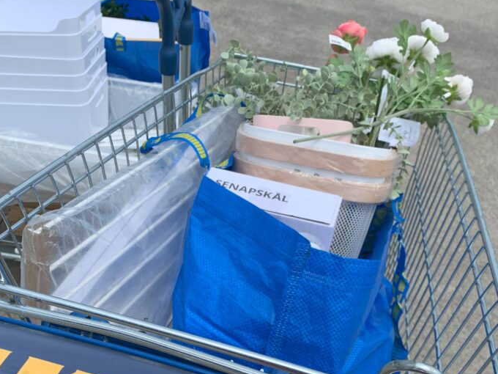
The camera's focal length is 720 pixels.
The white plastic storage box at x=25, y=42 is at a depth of 1.57 meters.
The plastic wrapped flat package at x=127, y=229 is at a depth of 1.17 meters.
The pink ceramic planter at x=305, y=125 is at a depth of 1.25 meters.
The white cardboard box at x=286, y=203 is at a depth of 1.15 meters.
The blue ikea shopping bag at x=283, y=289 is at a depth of 1.08 meters.
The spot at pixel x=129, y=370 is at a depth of 0.90 meters.
